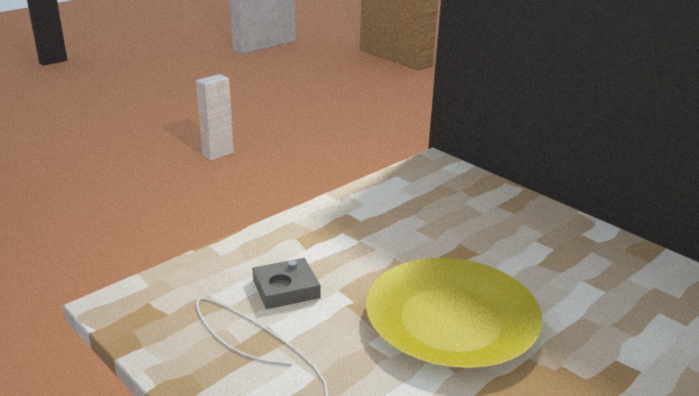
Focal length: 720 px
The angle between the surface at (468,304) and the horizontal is 0 degrees.
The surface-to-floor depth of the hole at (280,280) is 1 centimetre.
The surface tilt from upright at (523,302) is 66 degrees.
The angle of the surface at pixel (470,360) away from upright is 66 degrees.
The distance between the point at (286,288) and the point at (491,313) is 29 centimetres.
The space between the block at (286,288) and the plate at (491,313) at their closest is 7 centimetres.
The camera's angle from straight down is 61 degrees.
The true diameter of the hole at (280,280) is 3 centimetres.
